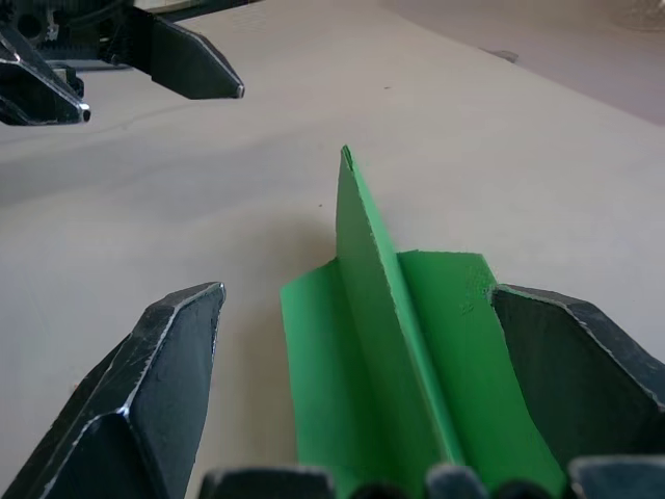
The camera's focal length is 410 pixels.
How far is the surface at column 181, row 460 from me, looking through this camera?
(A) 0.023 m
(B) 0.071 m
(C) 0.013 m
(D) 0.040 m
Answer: B
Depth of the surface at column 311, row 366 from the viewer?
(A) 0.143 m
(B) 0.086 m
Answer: A
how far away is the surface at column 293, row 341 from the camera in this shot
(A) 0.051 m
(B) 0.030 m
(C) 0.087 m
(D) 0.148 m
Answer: D
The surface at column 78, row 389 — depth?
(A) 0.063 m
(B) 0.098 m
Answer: A
